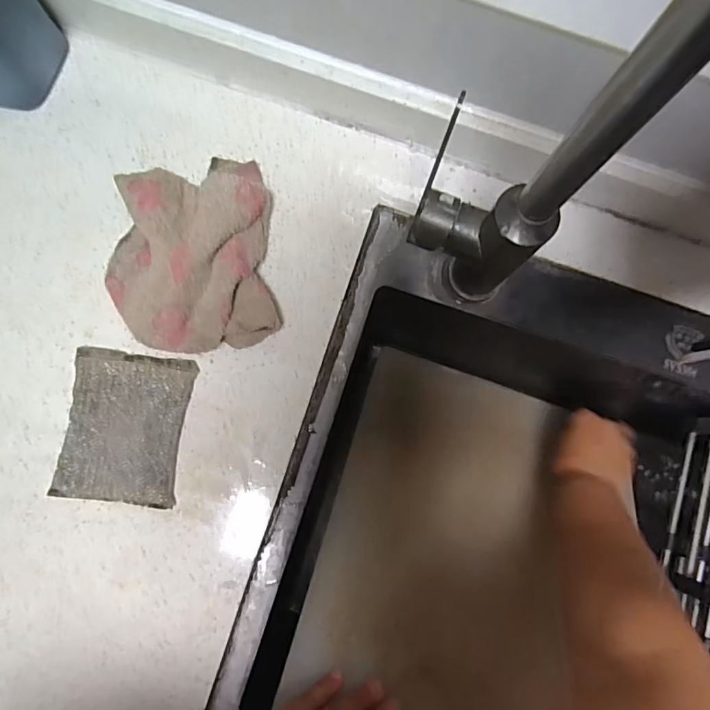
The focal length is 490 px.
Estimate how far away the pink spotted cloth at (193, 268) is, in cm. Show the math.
Opposite edges: (213, 158), (213, 349)
Actual size ≈ 15.2 cm
Apparent size = 349 - 158 = 191 px
Distance = focal length · actual size / apparent size = 490 · 15.2 / 191 = 39.0 cm
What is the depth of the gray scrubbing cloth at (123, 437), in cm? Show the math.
Opposite edges: (137, 354), (110, 501)
Actual size ≈ 11.7 cm
Apparent size = √((137 - 110)² + (501 - 354)²) = 149 px
Distance = focal length · actual size / apparent size = 490 · 11.7 / 149 = 38.5 cm
